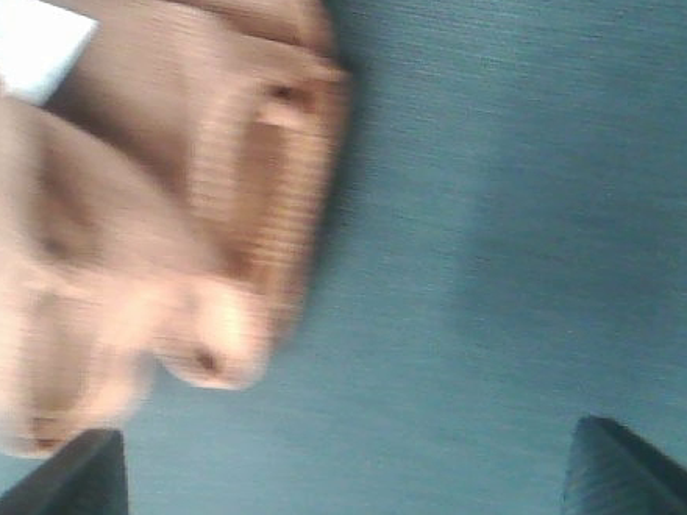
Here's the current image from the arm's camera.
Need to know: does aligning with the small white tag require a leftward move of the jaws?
yep
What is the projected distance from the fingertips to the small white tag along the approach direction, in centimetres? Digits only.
13.2
